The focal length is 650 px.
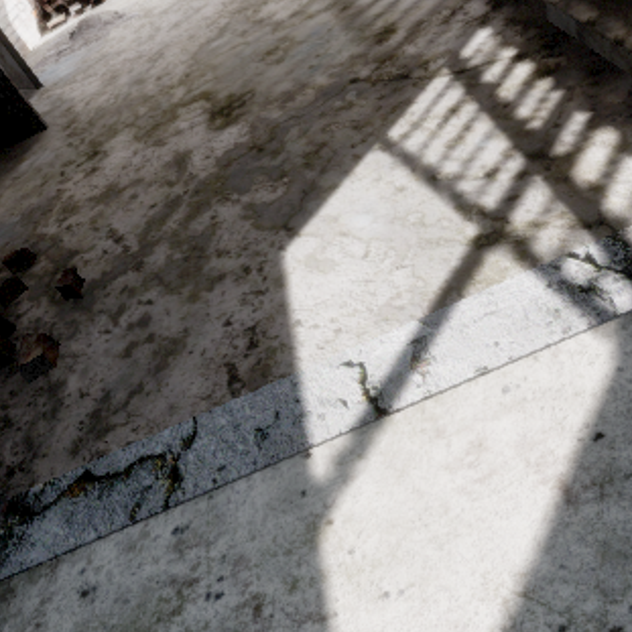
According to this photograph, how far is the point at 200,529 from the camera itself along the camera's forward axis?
77.7 inches

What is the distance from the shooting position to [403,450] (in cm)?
184

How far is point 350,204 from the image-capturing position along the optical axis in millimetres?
2726

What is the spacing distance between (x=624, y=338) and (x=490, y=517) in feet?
1.98

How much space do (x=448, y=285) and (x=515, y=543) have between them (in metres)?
0.86

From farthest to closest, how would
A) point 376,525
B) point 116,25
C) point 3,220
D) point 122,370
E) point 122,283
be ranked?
1. point 116,25
2. point 3,220
3. point 122,283
4. point 122,370
5. point 376,525

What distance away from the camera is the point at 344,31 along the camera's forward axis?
13.7 ft

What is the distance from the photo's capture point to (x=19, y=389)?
284 cm

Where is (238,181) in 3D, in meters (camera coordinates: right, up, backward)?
(-0.39, 0.70, -3.30)

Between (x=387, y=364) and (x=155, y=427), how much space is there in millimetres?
833

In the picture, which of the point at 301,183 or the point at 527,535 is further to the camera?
the point at 301,183

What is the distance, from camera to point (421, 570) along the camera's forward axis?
5.29 feet

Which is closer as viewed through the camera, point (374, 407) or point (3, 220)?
point (374, 407)

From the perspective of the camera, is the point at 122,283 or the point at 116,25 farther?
the point at 116,25

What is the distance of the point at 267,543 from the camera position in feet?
6.05

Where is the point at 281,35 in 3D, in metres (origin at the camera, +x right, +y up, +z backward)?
(-0.26, 2.13, -4.66)

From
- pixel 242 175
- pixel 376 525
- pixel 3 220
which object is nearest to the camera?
pixel 376 525

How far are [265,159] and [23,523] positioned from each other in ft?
6.34

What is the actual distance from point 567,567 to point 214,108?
3.51 meters

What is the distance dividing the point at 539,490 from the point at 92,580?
1.27 metres

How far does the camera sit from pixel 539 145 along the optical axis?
2443mm

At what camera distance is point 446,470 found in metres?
1.74

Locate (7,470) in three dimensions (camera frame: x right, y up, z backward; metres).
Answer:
(-1.09, -0.52, -2.51)
